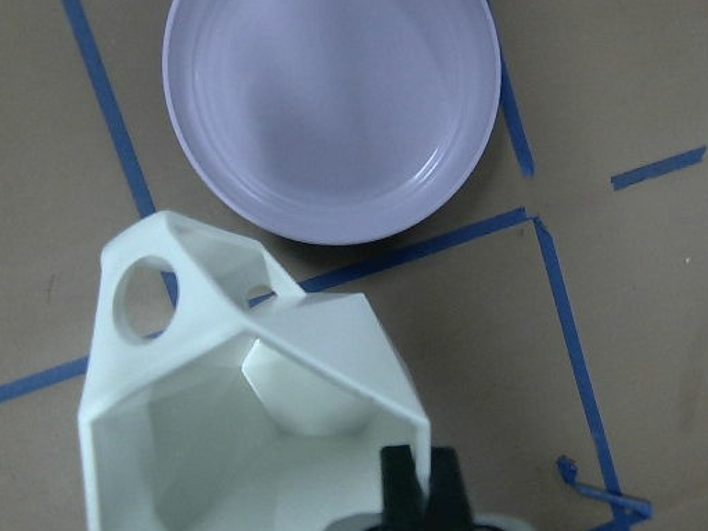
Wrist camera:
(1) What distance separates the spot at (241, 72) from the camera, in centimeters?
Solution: 38.3cm
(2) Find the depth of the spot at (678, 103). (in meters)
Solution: 0.426m
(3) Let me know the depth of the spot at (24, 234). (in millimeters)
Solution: 386mm
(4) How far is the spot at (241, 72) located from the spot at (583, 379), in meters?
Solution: 0.307m
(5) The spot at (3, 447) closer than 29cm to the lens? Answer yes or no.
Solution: No
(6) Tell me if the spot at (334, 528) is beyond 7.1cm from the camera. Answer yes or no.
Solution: Yes
